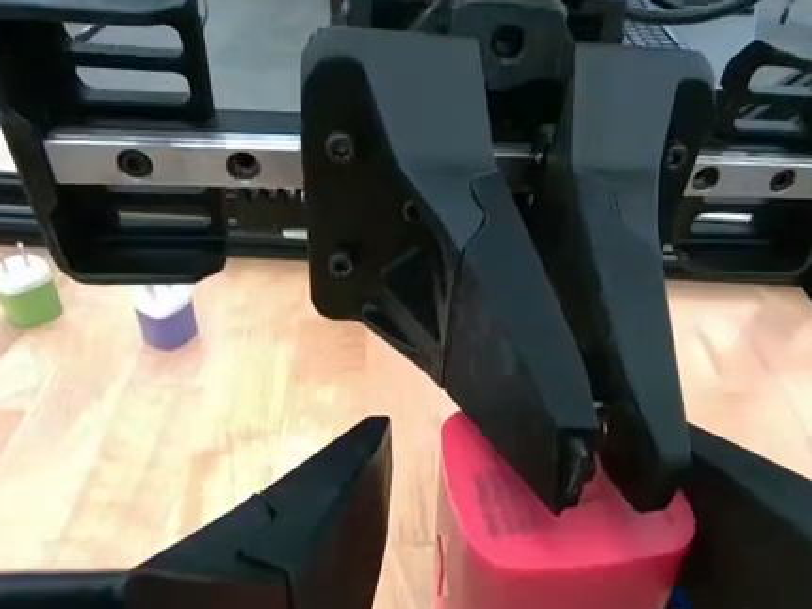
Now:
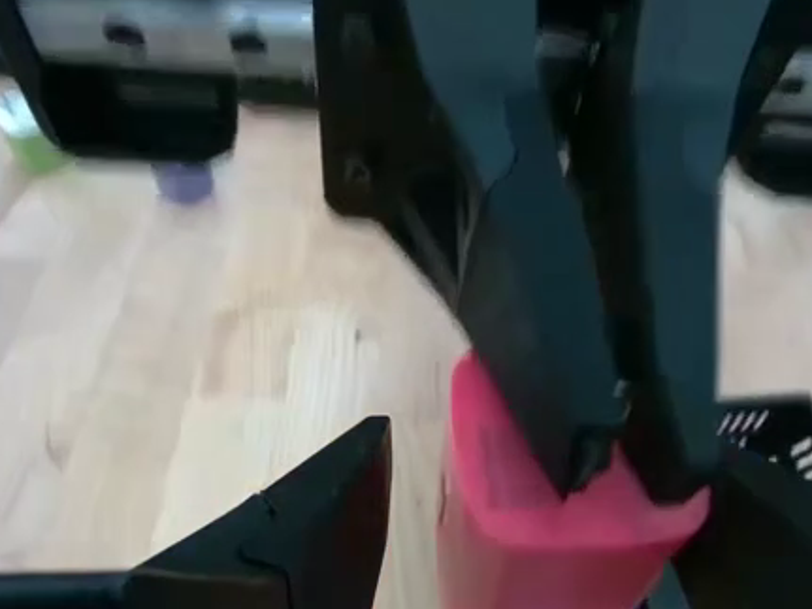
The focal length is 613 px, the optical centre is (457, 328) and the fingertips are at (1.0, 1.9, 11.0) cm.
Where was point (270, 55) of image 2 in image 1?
[262, 176]
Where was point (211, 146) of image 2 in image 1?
[205, 264]
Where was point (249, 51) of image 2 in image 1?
[244, 173]
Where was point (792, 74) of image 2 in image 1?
[703, 168]
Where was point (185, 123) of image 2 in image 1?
[180, 244]
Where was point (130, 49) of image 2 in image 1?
[139, 177]
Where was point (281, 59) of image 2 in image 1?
[272, 181]
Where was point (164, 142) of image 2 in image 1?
[160, 264]
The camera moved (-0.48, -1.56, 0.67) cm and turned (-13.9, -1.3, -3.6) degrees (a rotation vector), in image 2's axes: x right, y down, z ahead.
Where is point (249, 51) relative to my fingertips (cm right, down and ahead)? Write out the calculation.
Same point in image 1: (244, 173)
Lens distortion: small
Corrected for the turn = (244, 173) rotated by (13.9, 1.3, 3.6) degrees = (255, -12)
Parallax in y = -12 - 51 = -63 px
Pixels from centre = -12 - 328 = -340 px
Depth = (focal length × move down - pixels from centre × move ahead) / parallax = (613 × (-1.56) - (-340) × 0.67) / (-63) = (-956.28 - (-227.8)) / (-63) = -728.48 / (-63) = 11.6 cm
Right of the camera = (x - centre x) × depth / focal length = (249 - 457) × 11.6 / 613 = -3.9 cm
Down from the camera = (y - centre y) × depth / focal length = (51 - 328) × 11.6 / 613 = -5.2 cm
Offset = (right, down, depth) - fingertips = (-3.9, -5.2, 11.6) - (1.0, 1.9, 11.0) = (-4.9, -7.1, 0.6) cm
Would closing now pinch that exact spot? no
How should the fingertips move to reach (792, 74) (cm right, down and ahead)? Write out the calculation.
Same point in image 1: (703, 168)
Lens distortion: small
Corrected for the turn = (703, 168) rotated by (13.9, 1.3, 3.6) degrees = (760, 11)
Parallax in y = 11 - 74 = -63 px
Pixels from centre = 11 - 328 = -317 px
Depth = (focal length × move down - pixels from centre × move ahead) / parallax = (613 × (-1.56) - (-317) × 0.67) / (-63) = (-956.28 - (-212.39)) / (-63) = -743.89 / (-63) = 11.8 cm
Right of the camera = (x - centre x) × depth / focal length = (792 - 457) × 11.8 / 613 = 6.4 cm
Down from the camera = (y - centre y) × depth / focal length = (74 - 328) × 11.8 / 613 = -4.9 cm
Offset = (right, down, depth) - fingertips = (6.4, -4.9, 11.8) - (1.0, 1.9, 11.0) = (5.4, -6.8, 0.8) cm
Would closing now pinch that exact spot? no
